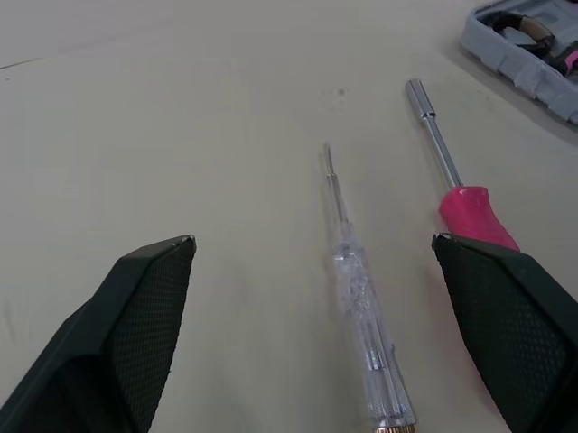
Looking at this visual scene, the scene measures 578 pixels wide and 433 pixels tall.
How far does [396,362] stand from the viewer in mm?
120

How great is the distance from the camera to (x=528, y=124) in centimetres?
19.7

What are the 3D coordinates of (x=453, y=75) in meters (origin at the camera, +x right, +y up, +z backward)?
(0.104, 0.089, -0.217)

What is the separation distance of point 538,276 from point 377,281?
0.238 ft

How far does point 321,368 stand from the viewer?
0.392 ft

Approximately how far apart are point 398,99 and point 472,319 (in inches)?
5.99

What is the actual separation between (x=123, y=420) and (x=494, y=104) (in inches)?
9.12

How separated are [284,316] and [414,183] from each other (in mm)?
89

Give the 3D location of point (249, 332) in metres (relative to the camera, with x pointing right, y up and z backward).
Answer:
(-0.013, -0.040, -0.123)

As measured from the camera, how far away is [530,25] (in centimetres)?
22.9

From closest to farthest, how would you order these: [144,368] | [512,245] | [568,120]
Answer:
[144,368], [512,245], [568,120]

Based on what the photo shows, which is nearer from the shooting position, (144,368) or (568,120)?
(144,368)

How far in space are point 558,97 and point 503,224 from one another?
0.103 m

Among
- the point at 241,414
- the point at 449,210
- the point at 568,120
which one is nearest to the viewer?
the point at 241,414

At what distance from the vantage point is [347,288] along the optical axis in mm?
135

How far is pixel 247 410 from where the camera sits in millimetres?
109

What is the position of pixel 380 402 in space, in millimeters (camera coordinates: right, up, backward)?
(30, -61, -114)

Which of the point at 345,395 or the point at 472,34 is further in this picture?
the point at 472,34

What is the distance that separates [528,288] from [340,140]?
0.129m

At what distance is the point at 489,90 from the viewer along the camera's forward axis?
0.211 metres

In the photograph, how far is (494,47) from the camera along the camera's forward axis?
22.0 cm

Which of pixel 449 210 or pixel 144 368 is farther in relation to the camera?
pixel 449 210

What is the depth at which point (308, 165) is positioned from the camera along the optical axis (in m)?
0.170
